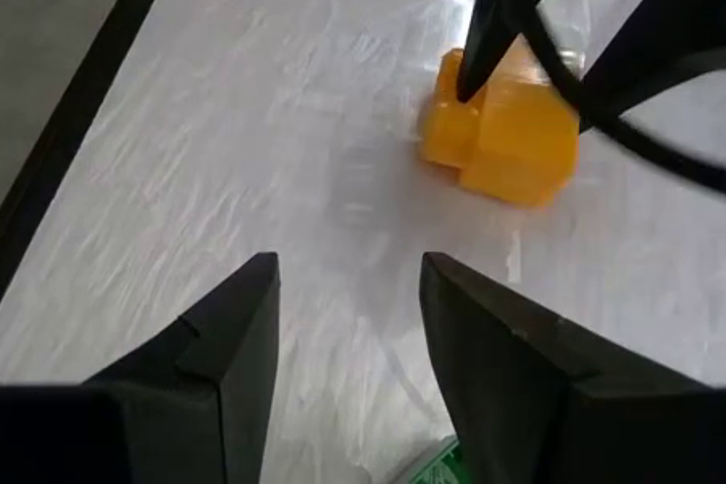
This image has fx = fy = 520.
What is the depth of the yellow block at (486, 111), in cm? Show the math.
True span ≈ 5.7 cm
Edges: (434, 95), (576, 141)
Apparent span = √((576 - 434)² + (141 - 95)²) = 149 px
Distance = focal length · true span / apparent span = 520 · 5.7 / 149 = 19.9 cm
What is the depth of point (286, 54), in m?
0.249
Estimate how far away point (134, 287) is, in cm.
19.1
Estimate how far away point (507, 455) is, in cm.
7.1
